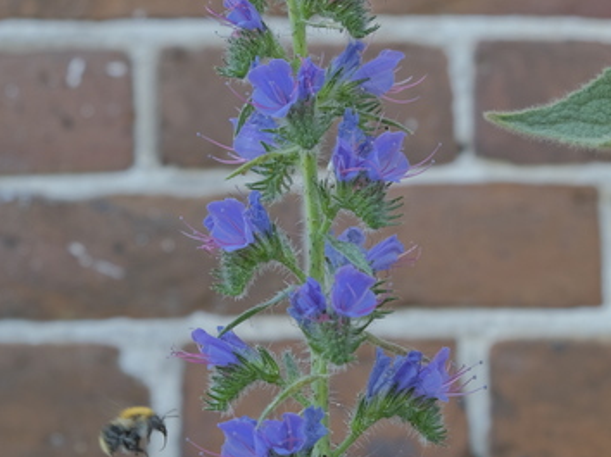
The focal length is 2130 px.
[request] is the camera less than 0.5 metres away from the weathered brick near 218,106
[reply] No
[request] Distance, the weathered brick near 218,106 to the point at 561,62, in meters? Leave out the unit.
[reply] 0.133
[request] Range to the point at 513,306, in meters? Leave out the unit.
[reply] 0.815
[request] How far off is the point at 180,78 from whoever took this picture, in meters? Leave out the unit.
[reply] 0.811
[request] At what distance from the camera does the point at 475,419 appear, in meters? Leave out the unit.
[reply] 0.805
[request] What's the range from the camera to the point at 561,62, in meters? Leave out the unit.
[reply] 0.817
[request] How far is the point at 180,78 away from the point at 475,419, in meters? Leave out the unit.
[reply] 0.172
